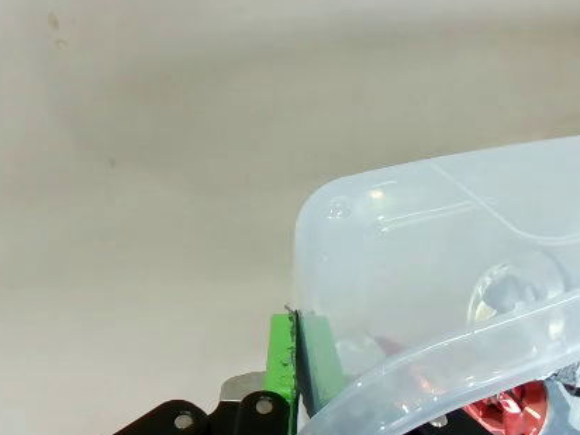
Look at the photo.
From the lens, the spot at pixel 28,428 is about 38.2 centimetres away.
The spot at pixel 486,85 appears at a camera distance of 32.4 centimetres.
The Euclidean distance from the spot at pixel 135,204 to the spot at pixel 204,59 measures 10.0 centimetres.
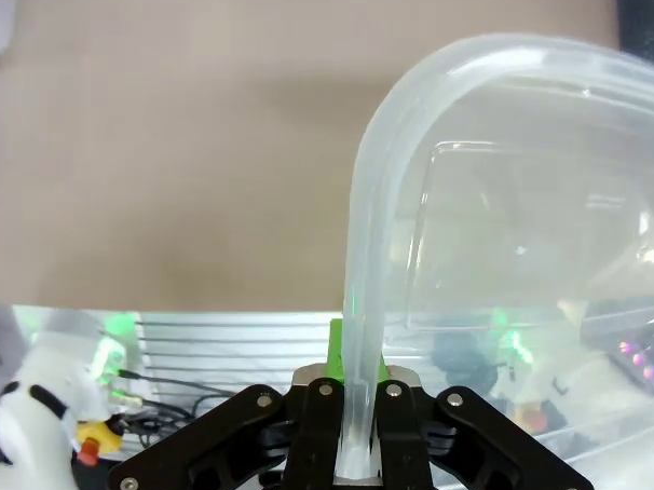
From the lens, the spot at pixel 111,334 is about 54.3 centimetres away.
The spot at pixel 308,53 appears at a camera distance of 31.6 centimetres.
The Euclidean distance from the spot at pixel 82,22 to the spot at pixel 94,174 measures 15.0 centimetres.
